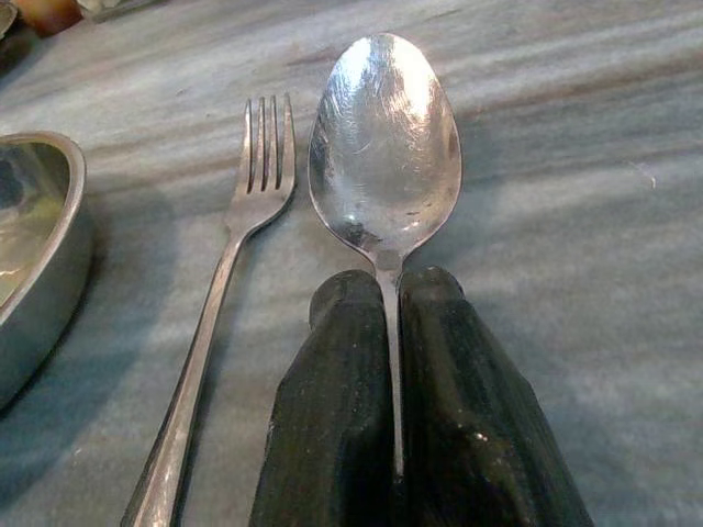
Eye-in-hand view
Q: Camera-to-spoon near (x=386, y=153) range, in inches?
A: About 5.0 inches from the camera.
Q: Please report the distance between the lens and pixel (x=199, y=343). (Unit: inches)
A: It's about 4.5 inches away.
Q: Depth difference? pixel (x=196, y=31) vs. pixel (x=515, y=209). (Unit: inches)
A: Estimated 6.0 inches.
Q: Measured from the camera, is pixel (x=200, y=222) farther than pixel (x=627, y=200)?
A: Yes
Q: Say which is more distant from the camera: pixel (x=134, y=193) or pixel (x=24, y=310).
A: It would be pixel (x=134, y=193).
